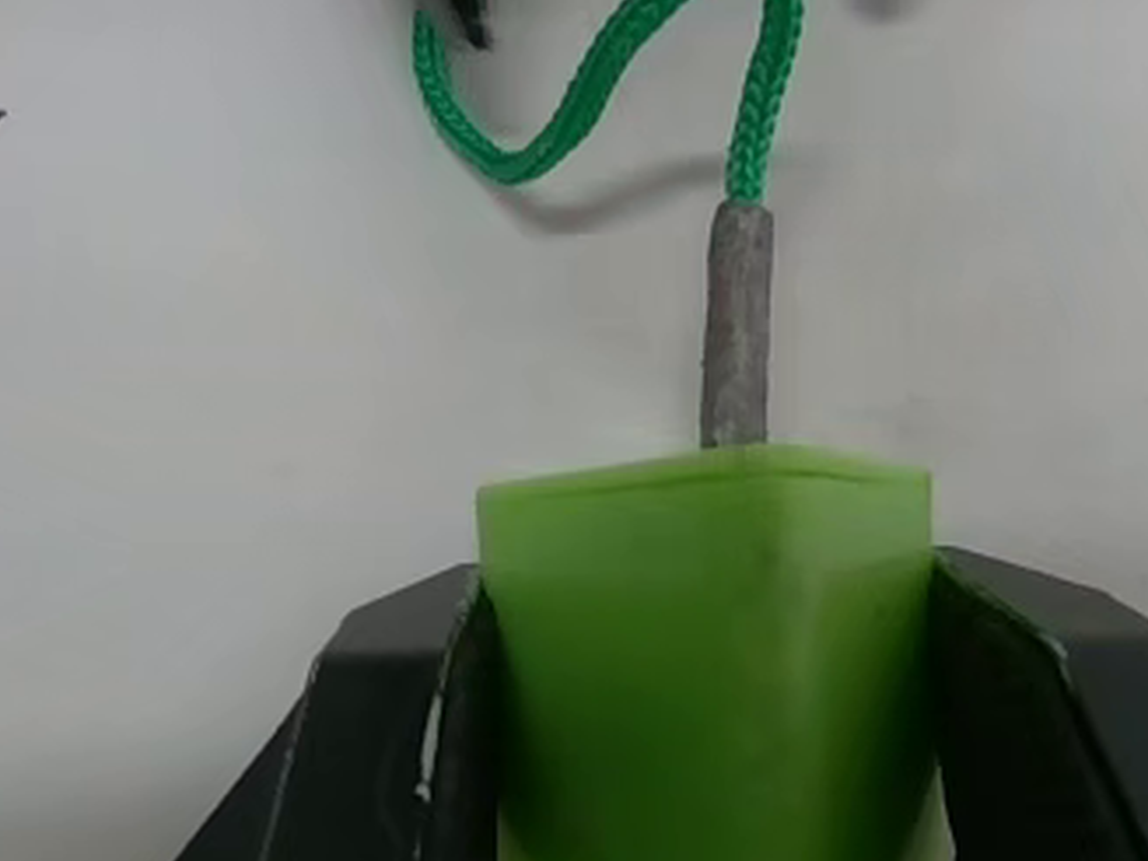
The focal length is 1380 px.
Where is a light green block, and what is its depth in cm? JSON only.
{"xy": [708, 705], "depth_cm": 8.2}
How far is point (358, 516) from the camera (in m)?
0.100
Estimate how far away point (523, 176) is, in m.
0.105
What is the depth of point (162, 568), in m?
0.099
